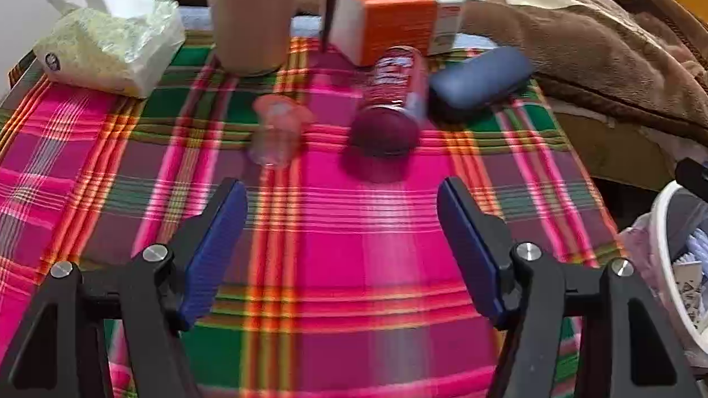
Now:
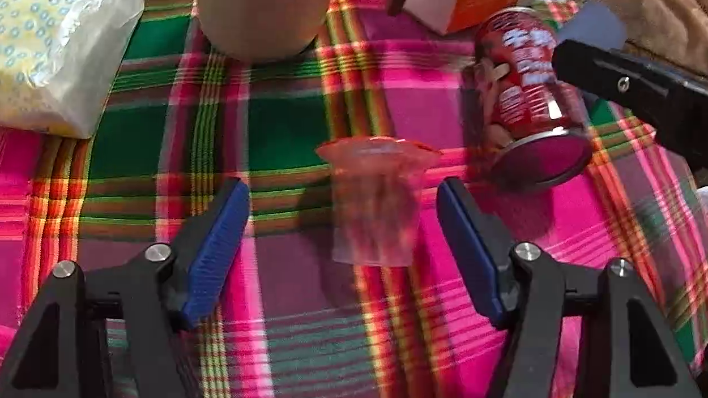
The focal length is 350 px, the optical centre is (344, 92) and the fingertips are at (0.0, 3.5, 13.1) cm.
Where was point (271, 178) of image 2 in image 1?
[234, 126]
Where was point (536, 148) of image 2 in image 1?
[372, 117]
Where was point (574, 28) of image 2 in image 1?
[465, 64]
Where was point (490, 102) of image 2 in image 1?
[362, 99]
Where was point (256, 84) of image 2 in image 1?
[239, 85]
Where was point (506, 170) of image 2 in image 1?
[361, 134]
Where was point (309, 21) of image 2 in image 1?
[269, 54]
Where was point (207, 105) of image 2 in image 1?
[210, 91]
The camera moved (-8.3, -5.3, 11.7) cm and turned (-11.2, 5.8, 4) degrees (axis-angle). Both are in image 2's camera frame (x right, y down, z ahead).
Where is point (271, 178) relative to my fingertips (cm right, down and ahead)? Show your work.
Match in image 1: (234, 126)
Lens distortion: small
Corrected for the turn = (234, 126) rotated by (11.2, -5.8, -4) degrees = (194, 67)
Shift in y = 67 - 178 = -111 px
Pixels from centre = 67 - 92 = -25 px
Depth = (focal length * move down - pixels from centre * move ahead) / shift = (350 * (-5.3) - (-25) * 11.7) / (-111) = (-1855 - (-292.5)) / (-111) = -1562.5 / (-111) = 14.1 cm
Right of the camera ≈ -3.1 cm
Down from the camera ≈ 3.6 cm
From the fingertips = (right, down, depth) - fingertips = (-3.1, 3.6, 14.1) - (0.0, 3.5, 13.1) = (-3.1, 0.1, 1.0) cm
Between the fingers? maybe
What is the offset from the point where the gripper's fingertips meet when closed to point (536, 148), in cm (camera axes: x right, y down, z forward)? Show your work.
Match in image 1: (372, 117)
Lens distortion: too large to triangulate
Depth ≈ 12.4 cm
Right of the camera ≈ 7.7 cm
Down from the camera ≈ 2.2 cm
From the fingertips = (right, down, depth) - fingertips = (7.7, 2.2, 12.4) - (0.0, 3.5, 13.1) = (7.7, -1.3, -0.7) cm
Between the fingers? no
